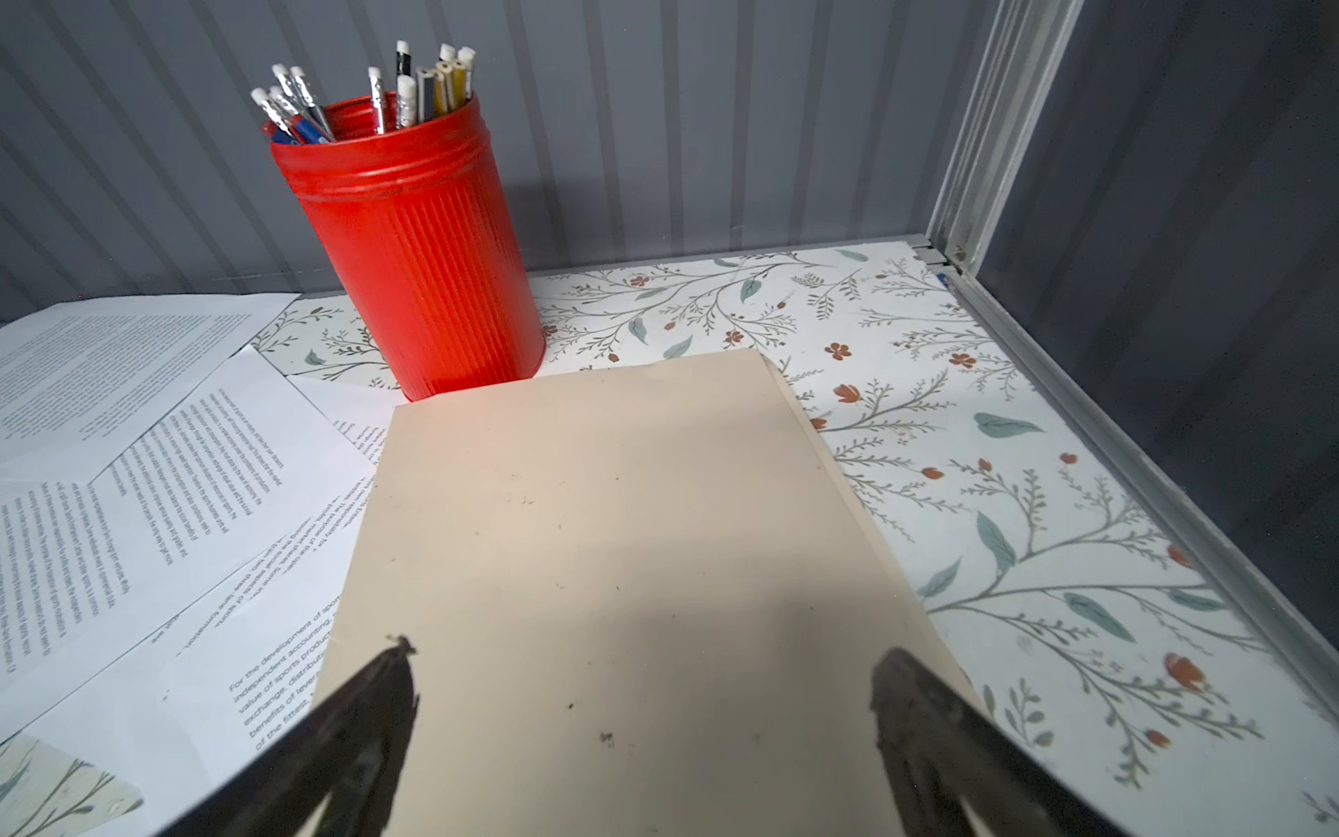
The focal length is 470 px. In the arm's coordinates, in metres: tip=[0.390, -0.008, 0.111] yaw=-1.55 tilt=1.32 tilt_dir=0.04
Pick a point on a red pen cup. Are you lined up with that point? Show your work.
Red pen cup: at (402, 199)
Going straight down, the gripper lands at: (661, 802)
Error right in the picture: about -0.115 m
Error up in the picture: about 0.198 m
Picture right, in the arm's axes = (cos(yaw), sin(yaw)) = (cos(-1.55), sin(-1.55)) = (0.021, -1.000)
Picture up, in the arm's axes = (-sin(yaw), cos(yaw)) = (1.000, 0.021)
Move = error right * picture right + error up * picture up = -0.115 * (0.021, -1.000) + 0.198 * (1.000, 0.021) = (0.196, 0.119) m
Target = tip + move = (0.390, -0.008) + (0.196, 0.119) = (0.586, 0.111) m
Length of the move = sqrt(0.196^2 + 0.119^2) = 0.229 m
Lined up (within 0.02 m)? 0.229 >= 0.02, so no
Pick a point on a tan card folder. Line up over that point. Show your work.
Tan card folder: at (625, 562)
Going straight down, the gripper lands at: (661, 802)
Error right in the picture: about -0.015 m
Error up in the picture: about 0.085 m
Picture right, in the arm's axes = (cos(yaw), sin(yaw)) = (cos(-1.55), sin(-1.55)) = (0.021, -1.000)
Picture up, in the arm's axes = (-sin(yaw), cos(yaw)) = (1.000, 0.021)
Move = error right * picture right + error up * picture up = -0.015 * (0.021, -1.000) + 0.085 * (1.000, 0.021) = (0.085, 0.017) m
Target = tip + move = (0.390, -0.008) + (0.085, 0.017) = (0.475, 0.009) m
Length of the move = sqrt(0.085^2 + 0.017^2) = 0.087 m
Lined up already (within 0.02 m)? 0.087 >= 0.02, so no
